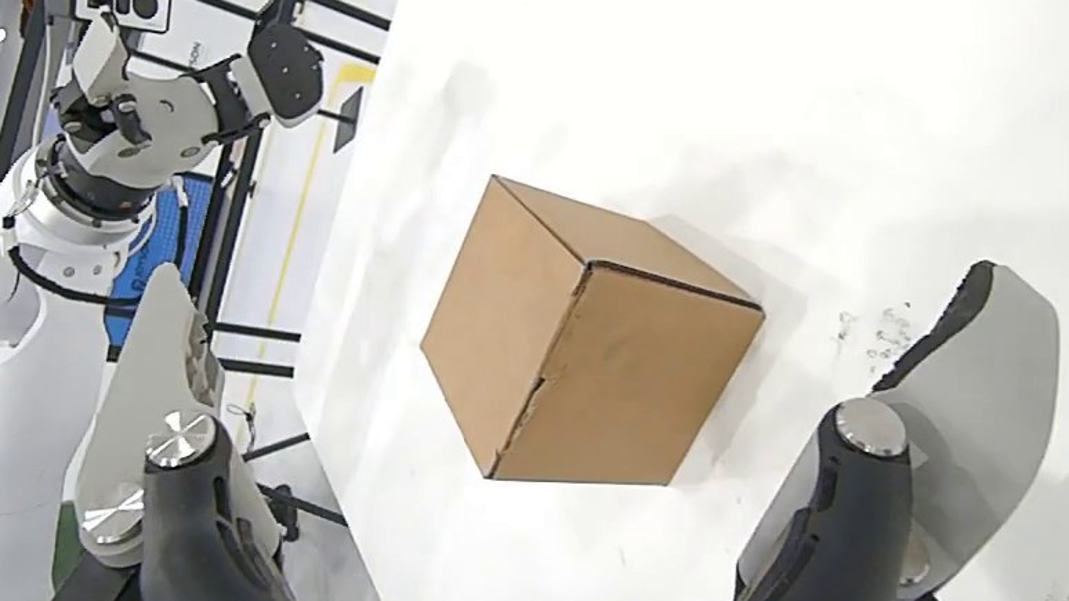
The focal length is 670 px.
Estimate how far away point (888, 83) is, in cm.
21.1
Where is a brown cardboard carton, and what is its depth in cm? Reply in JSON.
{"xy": [583, 348], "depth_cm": 20.6}
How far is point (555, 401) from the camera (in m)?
0.210
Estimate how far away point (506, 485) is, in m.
0.346
